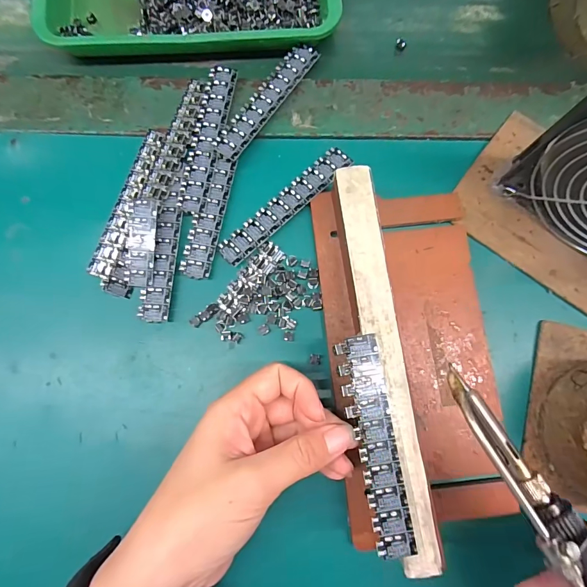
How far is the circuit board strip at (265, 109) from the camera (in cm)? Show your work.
Endpoints: (309, 47), (219, 158)
Actual size ≈ 10.0 cm
Size in the image = √((309 - 219)² + (158 - 47)²) = 143 px
Focal length ≈ 370 px
Depth = focal length · actual size / size in the image = 370 · 10.0 / 143 = 25.9 cm
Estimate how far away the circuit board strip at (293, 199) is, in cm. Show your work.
Endpoints: (224, 258), (345, 153)
Actual size ≈ 10.9 cm
Size in the image = √((345 - 224)² + (258 - 153)²) = 160 px
Depth = focal length · actual size / size in the image = 370 · 10.9 / 160 = 25.2 cm
